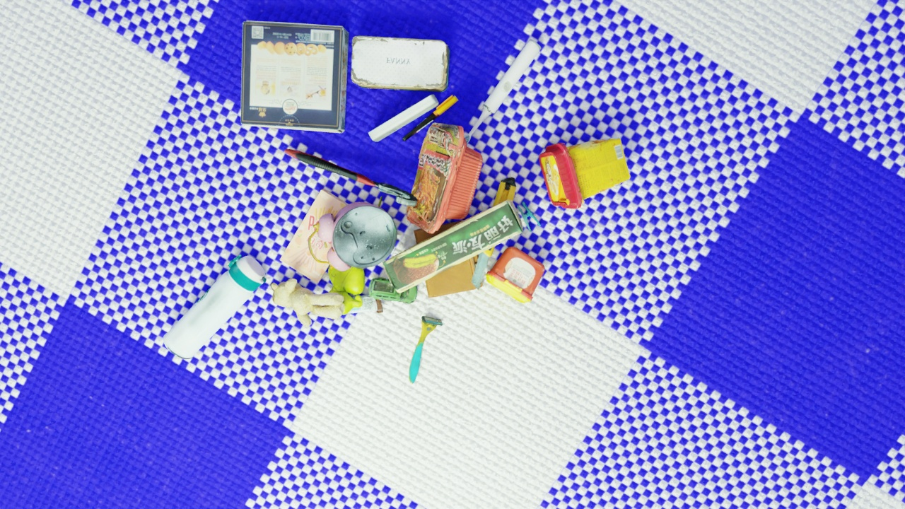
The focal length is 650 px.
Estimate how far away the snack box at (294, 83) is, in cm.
116.1
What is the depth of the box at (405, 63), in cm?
114.4
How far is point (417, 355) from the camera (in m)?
1.22
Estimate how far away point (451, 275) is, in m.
1.19
